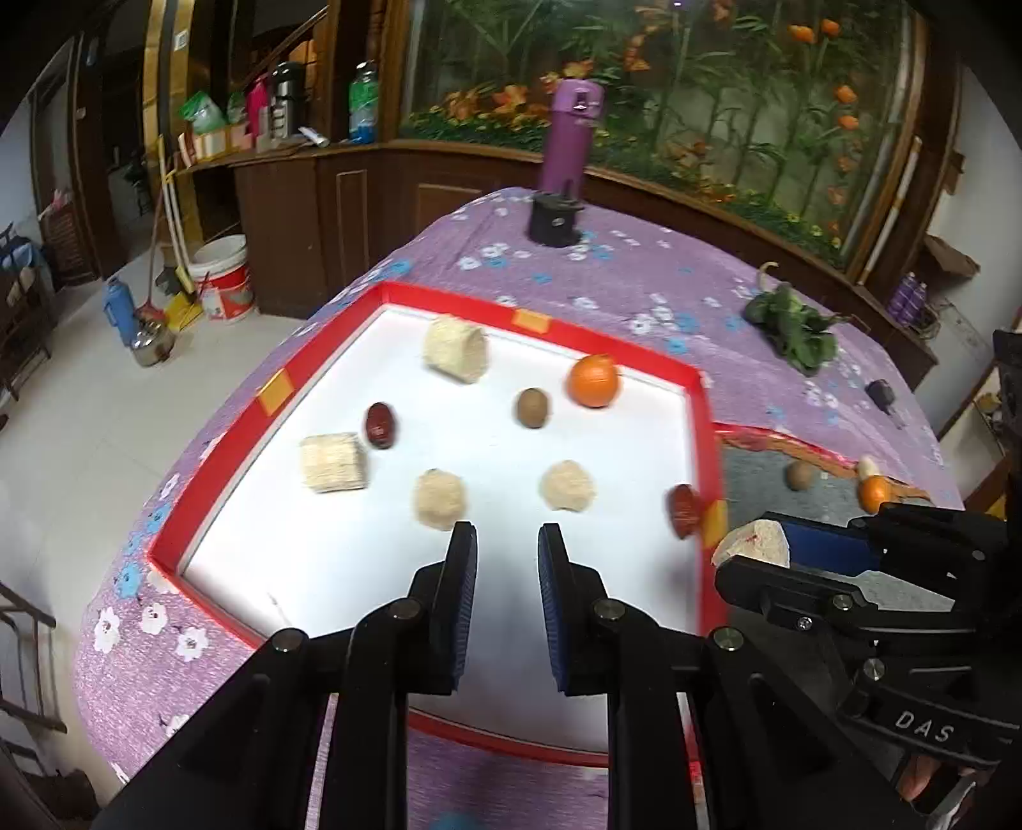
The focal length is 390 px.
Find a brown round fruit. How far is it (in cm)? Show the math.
Position in the image: (532, 407)
Edge pixels: (532, 388), (532, 429)
Size in the image = 429 − 388 = 41 px
True size ≈ 2.4 cm
Depth = focal length × true size / size in the image = 390 × 2.4 / 41 = 22.8 cm
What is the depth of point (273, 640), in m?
0.062
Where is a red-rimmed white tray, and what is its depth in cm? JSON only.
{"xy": [639, 356], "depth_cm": 27.8}
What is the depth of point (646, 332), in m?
0.343
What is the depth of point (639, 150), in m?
0.994
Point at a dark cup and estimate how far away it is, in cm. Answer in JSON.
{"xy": [554, 221], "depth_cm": 42.2}
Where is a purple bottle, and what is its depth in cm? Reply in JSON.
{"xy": [573, 135], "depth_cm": 40.0}
